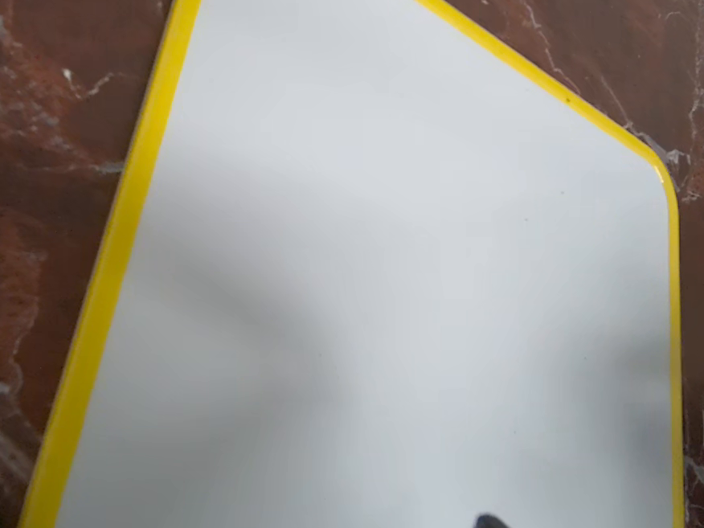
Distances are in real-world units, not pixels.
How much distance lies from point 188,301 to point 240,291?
1.3 centimetres

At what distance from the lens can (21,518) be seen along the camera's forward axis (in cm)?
9.1

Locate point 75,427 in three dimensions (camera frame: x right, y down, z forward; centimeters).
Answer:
(-5.3, 3.0, 9.6)

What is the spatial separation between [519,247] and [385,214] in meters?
0.06

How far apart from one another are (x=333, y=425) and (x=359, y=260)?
39 millimetres

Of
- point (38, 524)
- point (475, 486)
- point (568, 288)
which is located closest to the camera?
point (38, 524)

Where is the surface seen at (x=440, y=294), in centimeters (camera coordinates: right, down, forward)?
(2.3, 0.8, 16.3)

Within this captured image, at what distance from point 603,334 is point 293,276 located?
0.13m

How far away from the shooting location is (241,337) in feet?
0.40

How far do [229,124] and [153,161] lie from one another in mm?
22

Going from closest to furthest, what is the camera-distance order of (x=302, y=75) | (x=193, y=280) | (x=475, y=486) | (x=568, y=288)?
(x=193, y=280) → (x=302, y=75) → (x=475, y=486) → (x=568, y=288)

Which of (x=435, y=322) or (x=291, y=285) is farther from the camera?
(x=435, y=322)

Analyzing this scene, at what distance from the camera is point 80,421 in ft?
0.32

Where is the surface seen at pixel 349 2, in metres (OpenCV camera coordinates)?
(-0.002, -0.071, 0.156)

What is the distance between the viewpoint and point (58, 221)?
10.1cm

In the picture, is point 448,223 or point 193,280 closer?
point 193,280

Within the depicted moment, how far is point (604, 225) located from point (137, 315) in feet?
0.58

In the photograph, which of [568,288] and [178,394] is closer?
[178,394]

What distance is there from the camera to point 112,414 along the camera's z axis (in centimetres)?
10.1

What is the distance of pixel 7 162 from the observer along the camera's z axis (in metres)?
0.10

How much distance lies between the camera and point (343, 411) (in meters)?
0.14

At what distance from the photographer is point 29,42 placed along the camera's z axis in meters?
0.10

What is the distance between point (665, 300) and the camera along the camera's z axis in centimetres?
23.8
